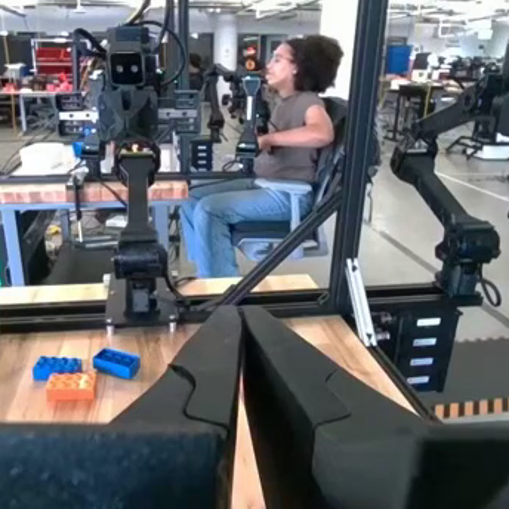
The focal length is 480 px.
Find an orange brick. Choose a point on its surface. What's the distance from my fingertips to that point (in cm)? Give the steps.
Where the fingertips would meet: at (247, 331), depth: about 11.0 cm
Orange brick: at (70, 385), depth: about 65.1 cm
Ahead = object depth - fingertip depth = 65.1 - 11.0 = 54.1 cm
Right of the fingertips: about -19.1 cm
Down from the fingertips: about 16.9 cm
Total distance = sqrt(ahead^2 + right^2 + down^2) = sqrt(54.1^2 + (-19.1)^2 + 16.9^2) = 59.8 cm
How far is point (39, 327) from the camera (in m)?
0.819
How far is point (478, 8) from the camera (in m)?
4.287
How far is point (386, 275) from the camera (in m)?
2.991
